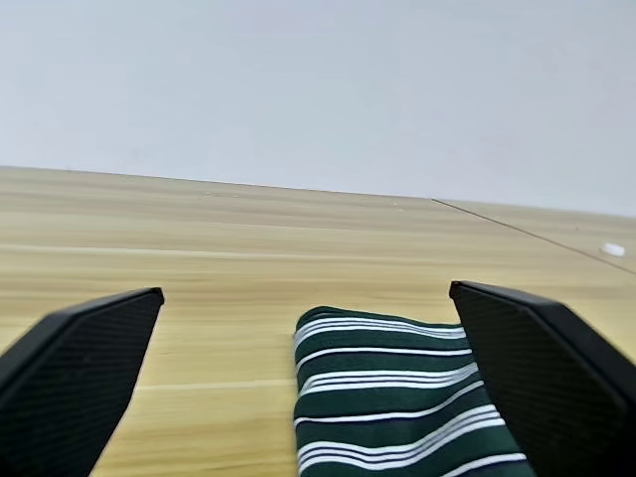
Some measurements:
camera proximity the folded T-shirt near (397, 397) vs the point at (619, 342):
the folded T-shirt near (397, 397)
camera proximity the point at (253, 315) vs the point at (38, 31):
the point at (253, 315)
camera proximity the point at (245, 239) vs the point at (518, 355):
the point at (518, 355)
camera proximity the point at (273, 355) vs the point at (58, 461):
the point at (58, 461)
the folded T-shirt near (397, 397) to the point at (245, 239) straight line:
26.1 cm
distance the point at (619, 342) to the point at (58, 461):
39.9 cm
